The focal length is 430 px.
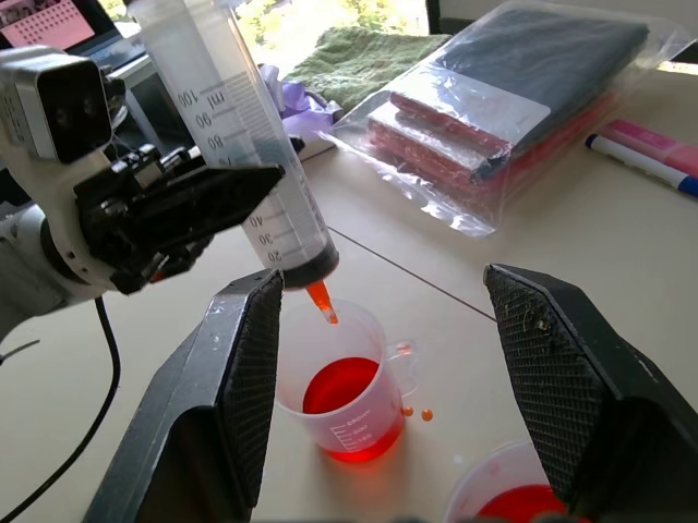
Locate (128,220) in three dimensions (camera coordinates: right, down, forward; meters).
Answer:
(-0.098, -0.019, 0.200)

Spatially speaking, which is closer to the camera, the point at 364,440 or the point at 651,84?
the point at 364,440

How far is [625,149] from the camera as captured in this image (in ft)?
1.247

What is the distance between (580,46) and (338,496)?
17.75 inches

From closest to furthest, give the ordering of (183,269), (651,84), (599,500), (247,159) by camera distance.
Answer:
(599,500)
(247,159)
(183,269)
(651,84)

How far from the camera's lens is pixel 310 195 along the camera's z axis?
21.3cm

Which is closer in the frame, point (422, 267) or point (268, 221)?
point (268, 221)

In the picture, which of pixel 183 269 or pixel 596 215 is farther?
pixel 596 215

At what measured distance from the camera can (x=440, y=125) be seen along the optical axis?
41.6 cm

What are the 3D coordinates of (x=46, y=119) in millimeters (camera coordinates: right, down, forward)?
(-121, -59, 178)

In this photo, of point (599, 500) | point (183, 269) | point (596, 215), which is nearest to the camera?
point (599, 500)

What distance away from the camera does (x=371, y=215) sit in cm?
43.1

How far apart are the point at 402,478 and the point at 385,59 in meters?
0.555

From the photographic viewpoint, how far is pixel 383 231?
1.354ft

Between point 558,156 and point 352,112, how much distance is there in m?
0.215

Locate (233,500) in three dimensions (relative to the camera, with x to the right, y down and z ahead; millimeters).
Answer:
(-17, 37, 68)

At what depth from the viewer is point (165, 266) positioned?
222 mm

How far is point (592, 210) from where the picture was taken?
1.185 feet

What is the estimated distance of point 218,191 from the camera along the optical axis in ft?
0.629

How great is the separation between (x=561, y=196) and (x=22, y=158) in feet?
1.262

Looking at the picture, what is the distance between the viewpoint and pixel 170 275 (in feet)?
0.758

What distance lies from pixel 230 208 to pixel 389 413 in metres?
0.149
